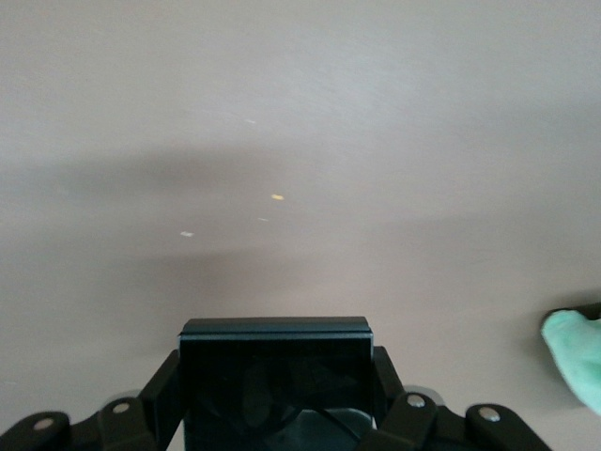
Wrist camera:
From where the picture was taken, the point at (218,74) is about 26.7 centimeters away.
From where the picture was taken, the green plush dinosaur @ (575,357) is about 31.8 centimeters away.
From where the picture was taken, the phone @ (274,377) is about 13.2 centimeters away.
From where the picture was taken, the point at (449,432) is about 10.1 centimeters away.
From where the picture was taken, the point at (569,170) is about 31.9 centimeters away.
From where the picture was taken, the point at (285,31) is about 26.4 centimeters away.
